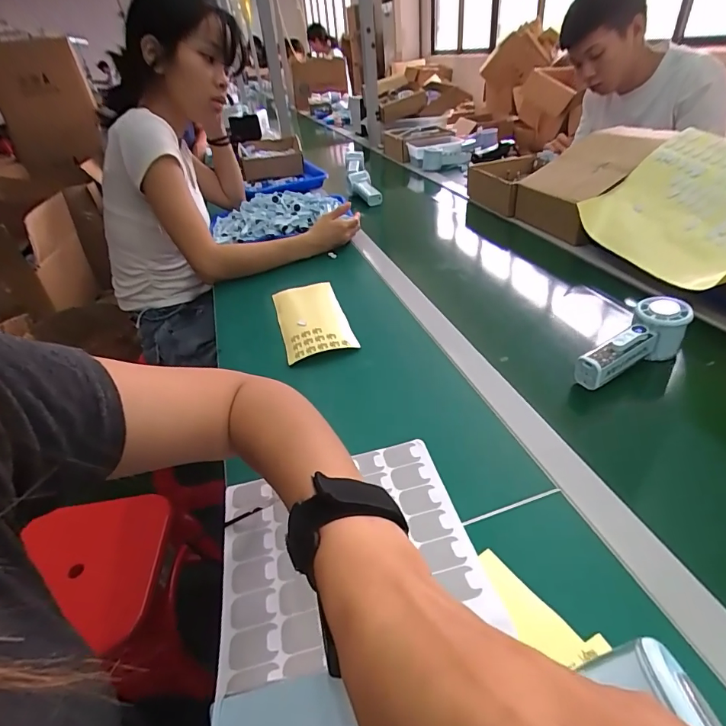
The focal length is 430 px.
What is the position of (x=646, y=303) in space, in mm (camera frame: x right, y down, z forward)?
(342, -72, 515)

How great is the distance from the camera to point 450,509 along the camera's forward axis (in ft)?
1.21

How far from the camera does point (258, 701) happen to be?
0.803 feet

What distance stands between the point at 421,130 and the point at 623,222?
950 mm

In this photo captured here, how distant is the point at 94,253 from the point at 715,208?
3.572 feet

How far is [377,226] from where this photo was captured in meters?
1.21

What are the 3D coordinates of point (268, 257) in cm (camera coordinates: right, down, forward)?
(-18.4, -20.4, 82.4)

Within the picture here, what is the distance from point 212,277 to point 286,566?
0.62 metres

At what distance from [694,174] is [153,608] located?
1082 mm

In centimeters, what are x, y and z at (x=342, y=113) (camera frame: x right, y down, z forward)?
(-10.1, -125.1, 213.2)

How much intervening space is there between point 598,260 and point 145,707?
85.9 centimetres

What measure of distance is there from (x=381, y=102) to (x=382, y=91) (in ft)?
0.18

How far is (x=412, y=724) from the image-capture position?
130mm

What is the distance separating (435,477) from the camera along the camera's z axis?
39.5 centimetres

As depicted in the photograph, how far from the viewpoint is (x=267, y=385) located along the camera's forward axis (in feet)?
1.11

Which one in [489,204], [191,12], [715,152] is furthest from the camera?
[489,204]

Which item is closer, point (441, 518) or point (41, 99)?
point (441, 518)

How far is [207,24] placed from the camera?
30.26 inches

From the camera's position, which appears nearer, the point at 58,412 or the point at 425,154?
the point at 58,412

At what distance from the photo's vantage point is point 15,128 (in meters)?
0.75

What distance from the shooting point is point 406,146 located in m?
1.38

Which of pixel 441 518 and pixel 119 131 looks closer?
pixel 441 518

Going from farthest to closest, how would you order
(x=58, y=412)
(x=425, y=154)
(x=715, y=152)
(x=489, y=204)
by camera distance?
(x=425, y=154), (x=489, y=204), (x=715, y=152), (x=58, y=412)
